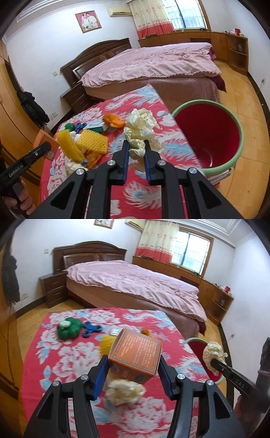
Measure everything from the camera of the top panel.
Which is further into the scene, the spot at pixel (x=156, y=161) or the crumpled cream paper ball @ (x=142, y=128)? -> crumpled cream paper ball @ (x=142, y=128)
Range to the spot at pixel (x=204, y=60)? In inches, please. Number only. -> 21.0
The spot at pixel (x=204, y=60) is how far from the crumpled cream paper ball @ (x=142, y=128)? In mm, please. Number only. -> 759
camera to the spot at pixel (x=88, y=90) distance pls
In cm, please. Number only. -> 159.1
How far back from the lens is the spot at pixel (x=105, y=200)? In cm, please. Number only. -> 4.2
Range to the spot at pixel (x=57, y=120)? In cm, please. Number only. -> 167.9
